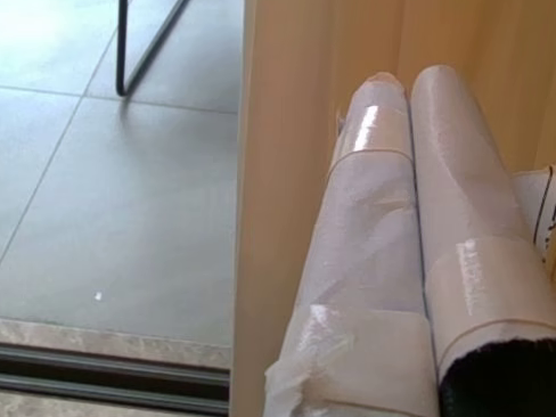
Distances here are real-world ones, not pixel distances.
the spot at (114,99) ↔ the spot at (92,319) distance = 58 centimetres
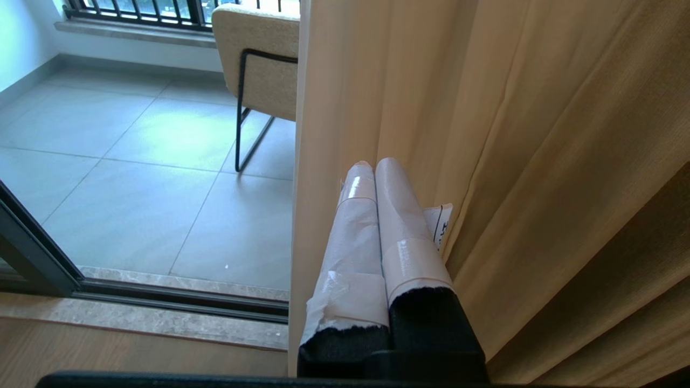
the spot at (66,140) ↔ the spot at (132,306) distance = 112 centimetres
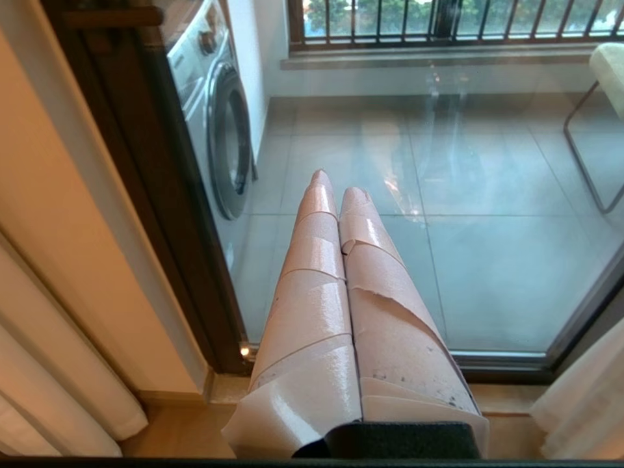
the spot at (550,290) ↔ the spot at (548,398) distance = 32 centimetres
